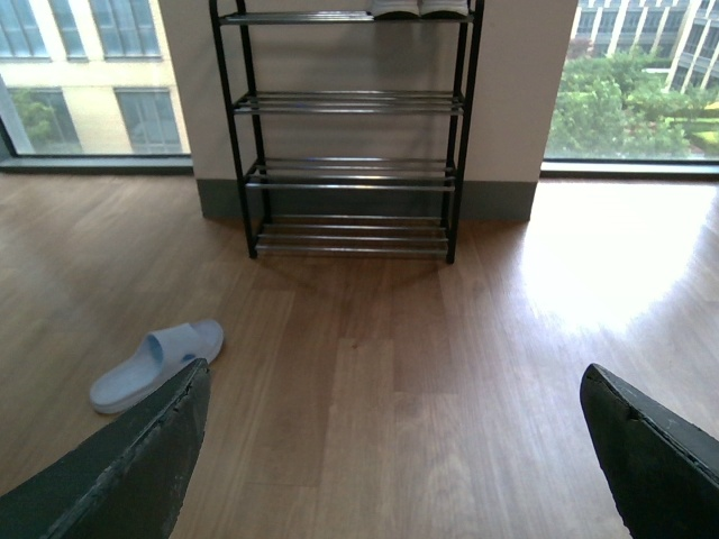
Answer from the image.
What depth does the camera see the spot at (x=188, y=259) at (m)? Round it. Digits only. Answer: 1.13
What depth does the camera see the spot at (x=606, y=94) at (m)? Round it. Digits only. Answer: 1.47
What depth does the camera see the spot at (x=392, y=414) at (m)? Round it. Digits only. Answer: 0.72
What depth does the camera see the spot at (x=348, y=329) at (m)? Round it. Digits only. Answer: 0.90
